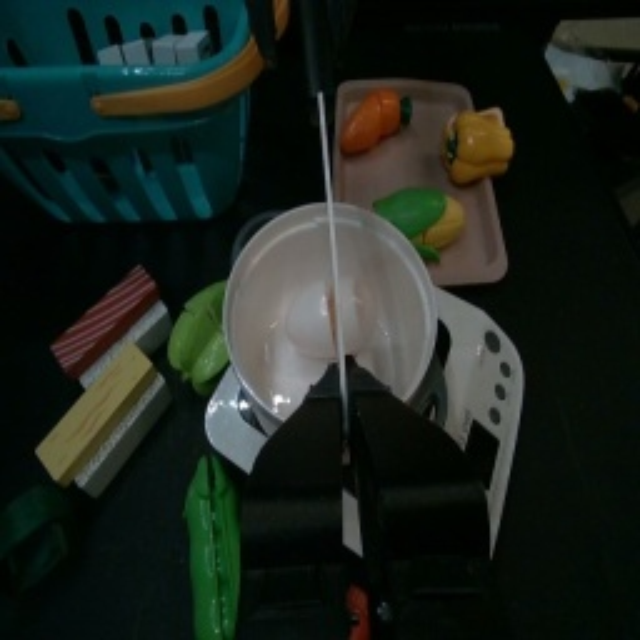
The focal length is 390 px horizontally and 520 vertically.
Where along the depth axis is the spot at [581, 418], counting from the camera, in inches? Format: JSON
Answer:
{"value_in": 11.3}
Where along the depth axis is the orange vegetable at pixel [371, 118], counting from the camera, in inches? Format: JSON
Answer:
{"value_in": 14.7}
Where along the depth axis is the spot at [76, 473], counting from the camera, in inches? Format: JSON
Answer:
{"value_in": 9.6}
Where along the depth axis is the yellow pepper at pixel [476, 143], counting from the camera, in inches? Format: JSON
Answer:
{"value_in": 13.5}
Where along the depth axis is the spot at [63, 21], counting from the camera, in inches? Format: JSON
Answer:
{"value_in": 14.7}
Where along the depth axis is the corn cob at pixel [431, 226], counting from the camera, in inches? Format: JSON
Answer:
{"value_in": 12.5}
